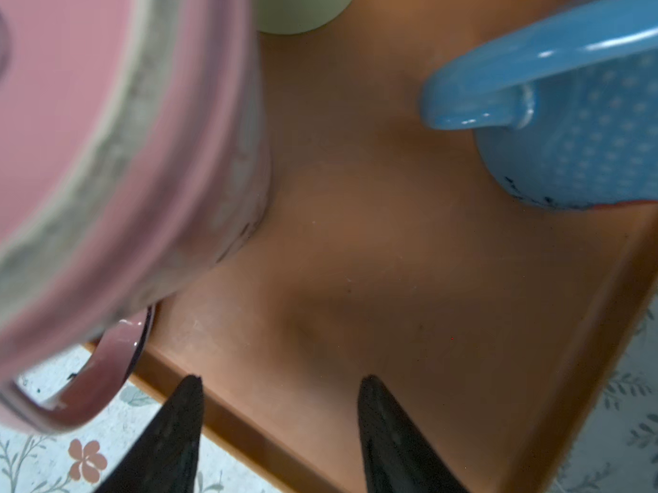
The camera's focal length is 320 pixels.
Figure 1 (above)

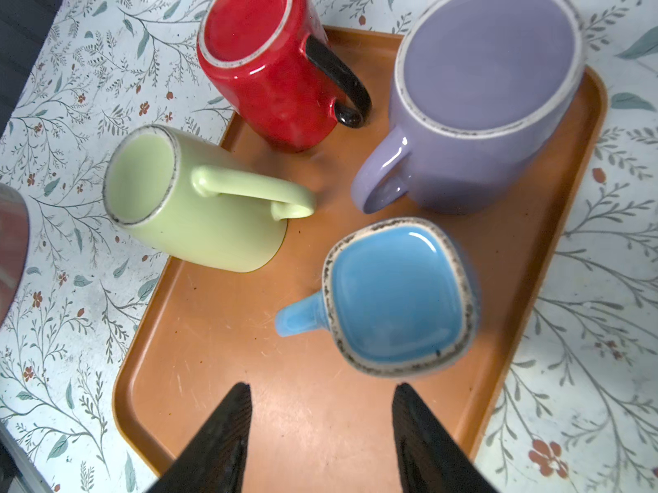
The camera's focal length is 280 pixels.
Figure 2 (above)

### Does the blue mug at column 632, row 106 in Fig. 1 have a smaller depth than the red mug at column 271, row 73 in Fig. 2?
yes

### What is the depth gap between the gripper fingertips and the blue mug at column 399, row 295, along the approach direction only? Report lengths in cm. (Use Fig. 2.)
1.8 cm

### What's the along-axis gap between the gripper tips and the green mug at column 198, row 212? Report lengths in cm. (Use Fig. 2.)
8.8 cm

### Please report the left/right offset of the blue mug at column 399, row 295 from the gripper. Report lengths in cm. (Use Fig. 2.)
2.8 cm right

